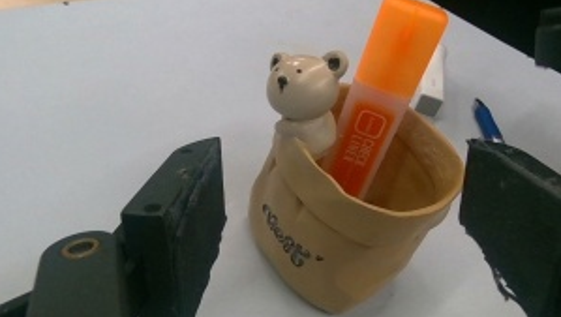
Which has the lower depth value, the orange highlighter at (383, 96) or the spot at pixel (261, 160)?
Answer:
the orange highlighter at (383, 96)
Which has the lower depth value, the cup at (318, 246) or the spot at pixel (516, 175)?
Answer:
the spot at pixel (516, 175)
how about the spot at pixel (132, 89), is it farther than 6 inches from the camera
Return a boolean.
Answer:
true
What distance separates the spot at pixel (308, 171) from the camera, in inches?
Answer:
5.9 inches
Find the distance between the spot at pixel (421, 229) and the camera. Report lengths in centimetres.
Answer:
14.8 centimetres
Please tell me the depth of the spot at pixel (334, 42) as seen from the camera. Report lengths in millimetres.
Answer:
386 millimetres
